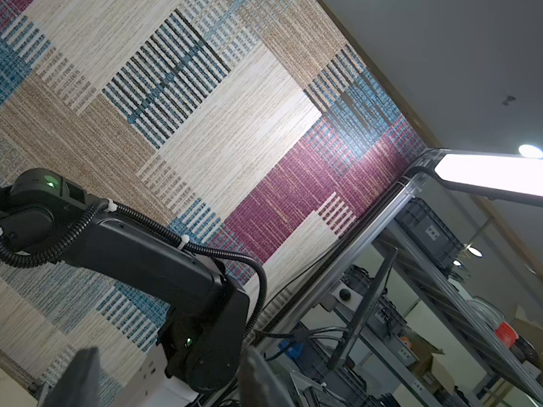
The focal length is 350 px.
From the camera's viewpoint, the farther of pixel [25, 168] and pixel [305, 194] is pixel [305, 194].
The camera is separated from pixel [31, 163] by 59.6cm.
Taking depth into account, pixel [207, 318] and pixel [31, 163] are 47.8cm apart.
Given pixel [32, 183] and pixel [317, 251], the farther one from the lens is pixel [317, 251].
